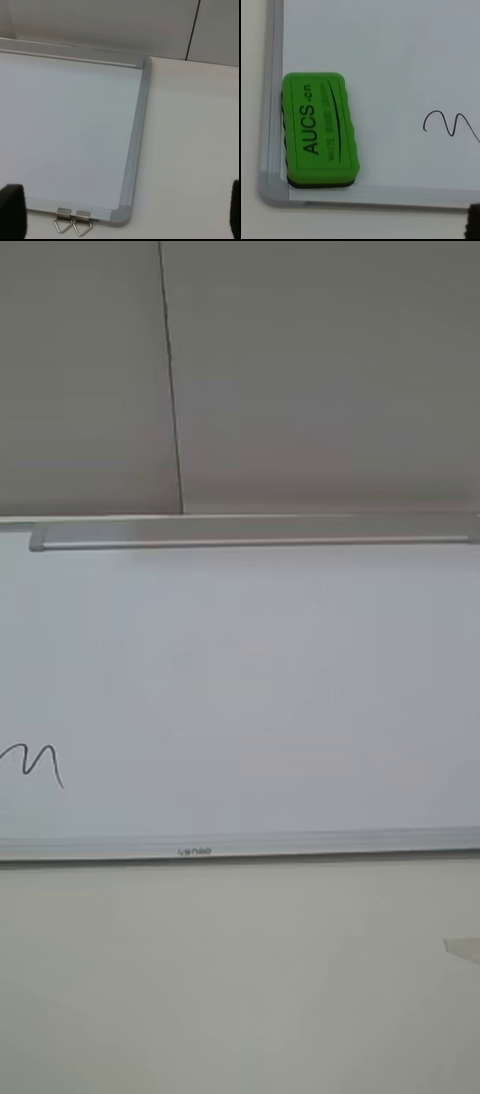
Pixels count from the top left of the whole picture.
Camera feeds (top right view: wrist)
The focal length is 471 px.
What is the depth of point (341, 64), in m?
0.479
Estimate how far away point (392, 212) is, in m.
0.392
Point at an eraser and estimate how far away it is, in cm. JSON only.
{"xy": [317, 130], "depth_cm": 40.2}
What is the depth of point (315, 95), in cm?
42.5
